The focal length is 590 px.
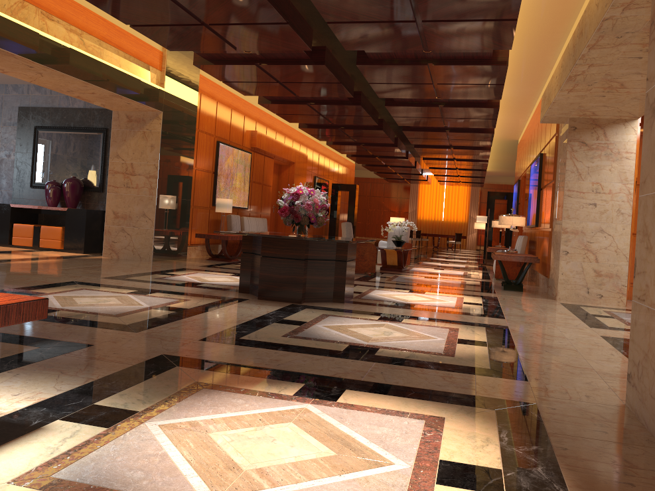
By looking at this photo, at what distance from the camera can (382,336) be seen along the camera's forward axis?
496cm

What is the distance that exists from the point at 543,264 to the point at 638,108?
10.9ft

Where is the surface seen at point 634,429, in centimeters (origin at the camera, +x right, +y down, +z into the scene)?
(152, 91, 295)

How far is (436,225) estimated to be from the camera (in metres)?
33.4

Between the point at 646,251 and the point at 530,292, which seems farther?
the point at 530,292

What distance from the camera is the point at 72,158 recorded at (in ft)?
40.3

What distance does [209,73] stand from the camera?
9713 millimetres

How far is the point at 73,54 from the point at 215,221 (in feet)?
18.5

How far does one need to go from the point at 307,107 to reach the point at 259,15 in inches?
211

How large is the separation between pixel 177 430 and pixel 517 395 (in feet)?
6.44

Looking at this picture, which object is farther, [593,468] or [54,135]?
[54,135]

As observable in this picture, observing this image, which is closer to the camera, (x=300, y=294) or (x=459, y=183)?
(x=300, y=294)

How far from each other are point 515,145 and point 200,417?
2027 centimetres

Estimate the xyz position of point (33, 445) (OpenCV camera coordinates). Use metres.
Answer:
(-1.11, 0.76, 2.27)

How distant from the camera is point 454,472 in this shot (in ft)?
7.48

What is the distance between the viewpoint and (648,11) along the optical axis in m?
4.50

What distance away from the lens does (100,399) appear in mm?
2852

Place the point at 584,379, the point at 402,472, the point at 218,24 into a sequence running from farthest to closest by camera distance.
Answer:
the point at 218,24
the point at 584,379
the point at 402,472

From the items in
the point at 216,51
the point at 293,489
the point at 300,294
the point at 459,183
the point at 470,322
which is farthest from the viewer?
the point at 459,183

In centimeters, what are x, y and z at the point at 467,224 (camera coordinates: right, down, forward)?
(786, -118, 3296)

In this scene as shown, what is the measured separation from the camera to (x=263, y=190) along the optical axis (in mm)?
16114

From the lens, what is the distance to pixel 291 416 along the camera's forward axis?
110 inches

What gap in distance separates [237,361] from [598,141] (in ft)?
23.0
